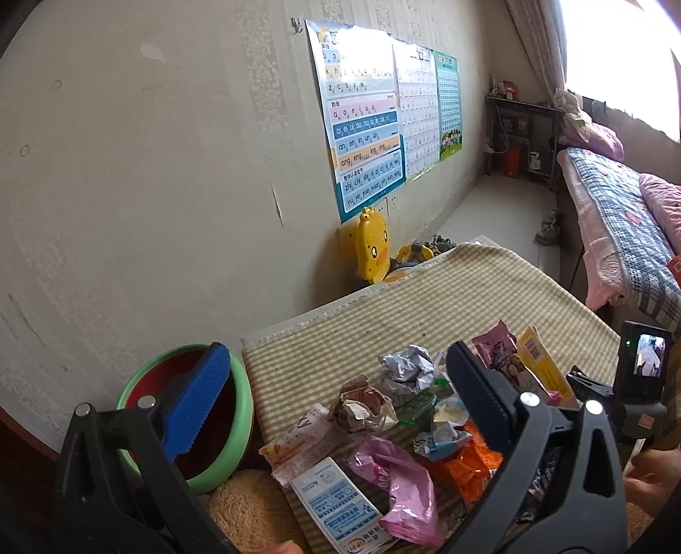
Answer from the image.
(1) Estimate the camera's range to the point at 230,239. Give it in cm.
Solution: 51.9 cm
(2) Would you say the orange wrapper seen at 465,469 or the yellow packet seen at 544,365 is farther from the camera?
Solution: the yellow packet
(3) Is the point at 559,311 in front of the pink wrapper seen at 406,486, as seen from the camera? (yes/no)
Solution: no
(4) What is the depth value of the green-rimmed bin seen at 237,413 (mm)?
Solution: 268 mm
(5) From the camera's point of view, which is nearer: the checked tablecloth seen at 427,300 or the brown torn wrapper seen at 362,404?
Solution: the brown torn wrapper
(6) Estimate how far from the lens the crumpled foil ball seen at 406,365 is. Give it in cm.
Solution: 28.2 cm
